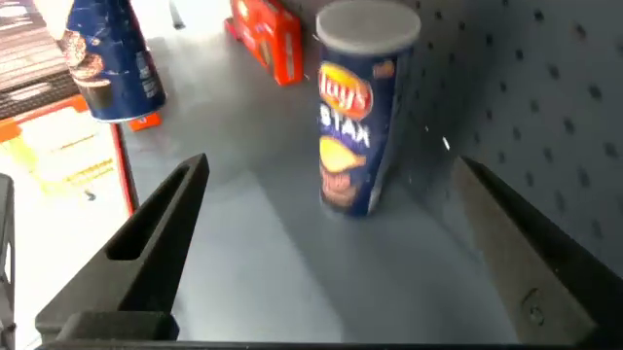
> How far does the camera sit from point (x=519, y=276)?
Approximately 0.085 metres
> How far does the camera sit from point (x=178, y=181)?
Approximately 0.104 metres
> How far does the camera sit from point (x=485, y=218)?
Approximately 0.102 metres
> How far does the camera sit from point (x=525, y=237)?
Approximately 0.084 metres
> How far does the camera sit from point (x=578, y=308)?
Approximately 0.067 metres
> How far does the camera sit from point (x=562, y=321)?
Approximately 0.071 metres
